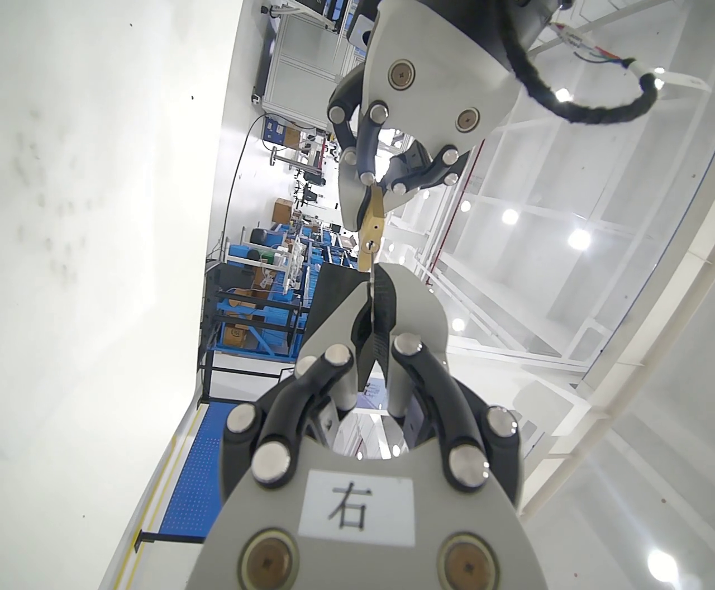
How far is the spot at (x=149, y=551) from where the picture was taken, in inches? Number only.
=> 80.7
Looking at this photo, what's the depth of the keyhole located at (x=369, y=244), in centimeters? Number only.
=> 16.1
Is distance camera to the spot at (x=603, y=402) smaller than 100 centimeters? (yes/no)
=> No.
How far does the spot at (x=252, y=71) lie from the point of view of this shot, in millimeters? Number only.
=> 2275
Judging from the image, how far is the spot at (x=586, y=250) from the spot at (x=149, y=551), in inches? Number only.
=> 228.8
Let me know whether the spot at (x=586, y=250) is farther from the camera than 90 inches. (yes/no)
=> Yes.
